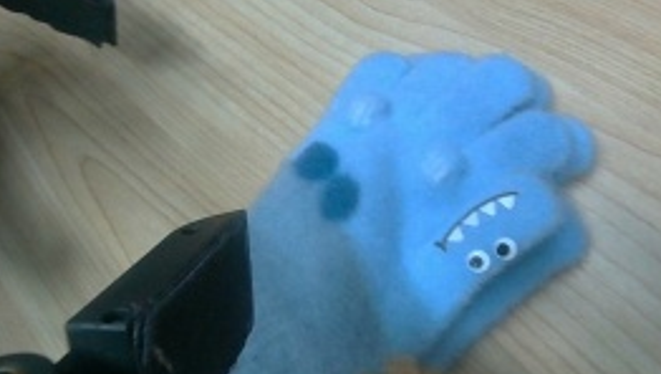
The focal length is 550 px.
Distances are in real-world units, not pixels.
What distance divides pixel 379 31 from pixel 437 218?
0.299 feet

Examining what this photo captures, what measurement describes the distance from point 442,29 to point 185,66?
0.103 metres

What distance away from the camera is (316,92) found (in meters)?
0.205

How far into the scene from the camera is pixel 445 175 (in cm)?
15.1

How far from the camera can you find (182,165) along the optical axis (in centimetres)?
20.6

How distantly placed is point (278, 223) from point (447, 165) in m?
0.050

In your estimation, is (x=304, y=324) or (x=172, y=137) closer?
(x=304, y=324)

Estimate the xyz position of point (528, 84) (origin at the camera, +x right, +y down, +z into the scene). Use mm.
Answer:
(62, -32, 166)

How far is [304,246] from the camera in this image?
0.151 meters

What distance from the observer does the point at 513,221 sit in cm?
13.5

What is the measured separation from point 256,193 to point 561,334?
0.107 meters

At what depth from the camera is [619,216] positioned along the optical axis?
14.8 centimetres

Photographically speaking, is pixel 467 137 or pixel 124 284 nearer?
pixel 124 284

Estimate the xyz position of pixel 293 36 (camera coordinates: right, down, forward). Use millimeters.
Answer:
(-13, -58, 222)

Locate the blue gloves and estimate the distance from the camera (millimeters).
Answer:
(407, 246), 151 millimeters

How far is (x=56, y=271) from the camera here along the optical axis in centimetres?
20.0

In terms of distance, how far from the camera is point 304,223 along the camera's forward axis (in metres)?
0.154
